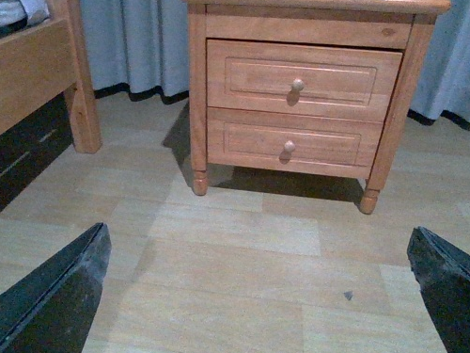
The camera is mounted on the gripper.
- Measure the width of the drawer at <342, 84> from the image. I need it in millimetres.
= 138
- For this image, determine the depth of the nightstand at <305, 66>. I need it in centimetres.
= 72.9
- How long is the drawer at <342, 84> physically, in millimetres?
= 366
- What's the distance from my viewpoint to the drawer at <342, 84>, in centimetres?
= 73.3
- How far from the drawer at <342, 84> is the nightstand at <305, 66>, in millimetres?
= 82
